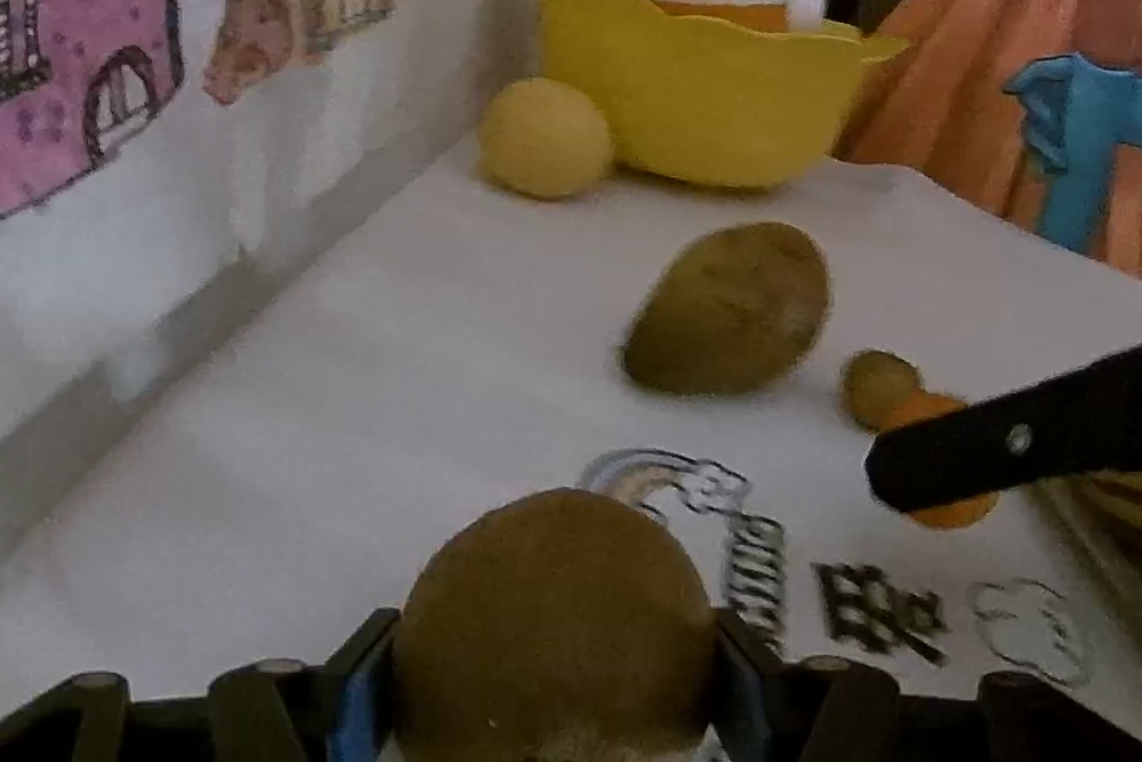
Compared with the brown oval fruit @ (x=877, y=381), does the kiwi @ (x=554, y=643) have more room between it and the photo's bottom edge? no
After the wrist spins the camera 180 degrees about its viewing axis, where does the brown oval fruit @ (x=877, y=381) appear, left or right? left
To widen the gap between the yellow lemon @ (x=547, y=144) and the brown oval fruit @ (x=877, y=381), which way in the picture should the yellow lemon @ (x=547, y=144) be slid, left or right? left
